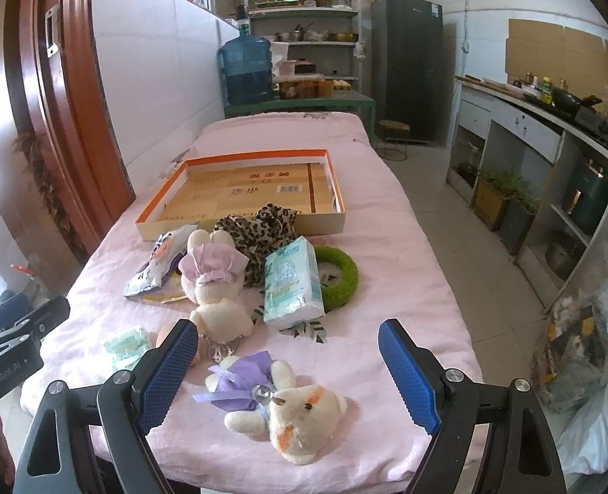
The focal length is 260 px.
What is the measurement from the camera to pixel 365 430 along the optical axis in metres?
0.158

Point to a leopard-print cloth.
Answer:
(259, 231)

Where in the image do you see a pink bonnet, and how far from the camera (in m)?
(213, 275), 0.221 m

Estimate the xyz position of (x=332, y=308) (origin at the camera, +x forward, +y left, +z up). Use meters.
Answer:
(0.256, -0.029, -0.061)

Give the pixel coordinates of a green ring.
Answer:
(338,277)

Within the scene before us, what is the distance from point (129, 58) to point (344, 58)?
2356mm

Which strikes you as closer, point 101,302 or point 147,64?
point 101,302

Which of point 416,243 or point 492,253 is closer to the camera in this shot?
point 416,243

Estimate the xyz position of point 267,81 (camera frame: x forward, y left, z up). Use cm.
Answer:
(120.2, 18.4, 90.2)

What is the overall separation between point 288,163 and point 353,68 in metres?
2.327

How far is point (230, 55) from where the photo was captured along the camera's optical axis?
3.448ft

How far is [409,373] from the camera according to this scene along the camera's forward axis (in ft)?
0.256

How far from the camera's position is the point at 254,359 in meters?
0.191

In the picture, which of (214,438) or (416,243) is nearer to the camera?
(214,438)

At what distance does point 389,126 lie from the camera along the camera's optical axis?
6.020ft

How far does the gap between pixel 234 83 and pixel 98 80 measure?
3.471ft

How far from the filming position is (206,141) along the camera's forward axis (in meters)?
0.709

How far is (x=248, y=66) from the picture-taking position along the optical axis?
112.2cm

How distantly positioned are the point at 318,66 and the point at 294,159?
225.0 cm

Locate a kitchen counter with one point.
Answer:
[540, 118]

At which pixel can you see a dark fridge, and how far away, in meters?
(407, 60), 1.725 meters

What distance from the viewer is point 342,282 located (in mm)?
259

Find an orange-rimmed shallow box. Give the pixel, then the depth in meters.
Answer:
(248, 190), 0.427 meters
